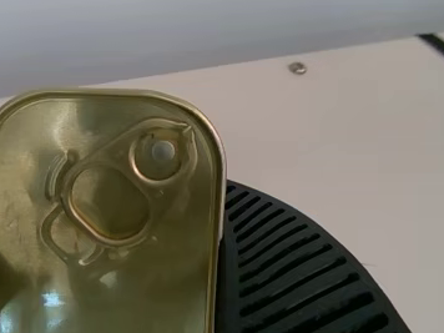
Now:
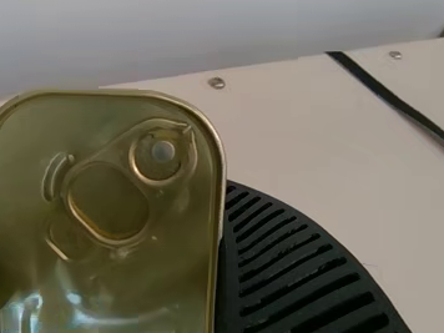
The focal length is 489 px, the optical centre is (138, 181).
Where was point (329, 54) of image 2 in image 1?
[421, 36]
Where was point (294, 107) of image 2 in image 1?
[383, 94]
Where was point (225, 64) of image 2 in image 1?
[307, 48]
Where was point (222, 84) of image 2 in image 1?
[303, 69]
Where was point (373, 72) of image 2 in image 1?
out of view
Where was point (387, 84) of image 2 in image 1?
out of view
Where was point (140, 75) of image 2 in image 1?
[211, 61]
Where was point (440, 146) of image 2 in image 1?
out of view
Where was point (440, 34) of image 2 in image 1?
out of view
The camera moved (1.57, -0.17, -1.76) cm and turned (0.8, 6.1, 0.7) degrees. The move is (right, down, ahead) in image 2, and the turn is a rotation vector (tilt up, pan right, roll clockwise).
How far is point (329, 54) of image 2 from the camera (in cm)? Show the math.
Same point in image 1: (421, 36)
Lens distortion: small
Corrected for the turn = (421, 36) rotated by (-0.8, -6.1, -0.7) degrees = (353, 48)
Parallax in x = 353 − 329 = 24 px
Pixels from centre = 353 − 138 = 215 px
Depth = (focal length × move right − pixels from centre × move ahead) ÷ parallax = (489 × 1.57 − 215 × (-1.76)) ÷ 24 = (767.73 − (-378.4)) ÷ 24 = 1146.13 ÷ 24 = 47.8 cm
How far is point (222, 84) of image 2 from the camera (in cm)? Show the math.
Same point in image 1: (303, 69)
Lens distortion: small
Corrected for the turn = (303, 69) rotated by (-0.8, -6.1, -0.7) degrees = (245, 78)
Parallax in x = 245 − 222 = 23 px
Pixels from centre = 245 − 138 = 107 px
Depth = (focal length × move right − pixels from centre × move ahead) ÷ parallax = (489 × 1.57 − 107 × (-1.76)) ÷ 23 = (767.73 − (-188.32)) ÷ 23 = 956.05 ÷ 23 = 41.6 cm
